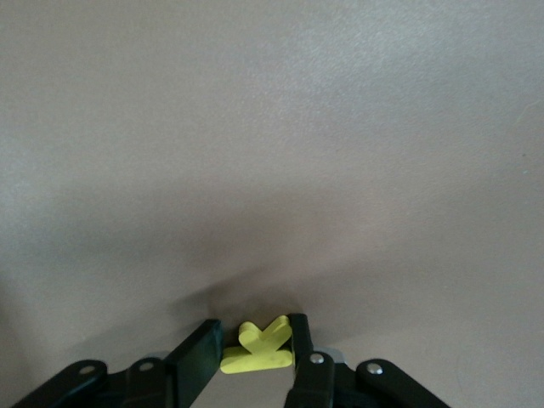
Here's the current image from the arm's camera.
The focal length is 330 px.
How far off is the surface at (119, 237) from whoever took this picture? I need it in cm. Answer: 14.2 centimeters.
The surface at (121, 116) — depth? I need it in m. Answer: 0.134 meters.
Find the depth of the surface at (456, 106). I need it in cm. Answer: 14.3 centimeters.
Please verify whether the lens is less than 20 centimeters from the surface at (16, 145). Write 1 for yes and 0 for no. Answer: 1
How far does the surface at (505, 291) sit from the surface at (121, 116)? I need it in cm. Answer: 19.4 centimeters.
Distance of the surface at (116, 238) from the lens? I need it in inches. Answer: 5.6 inches.
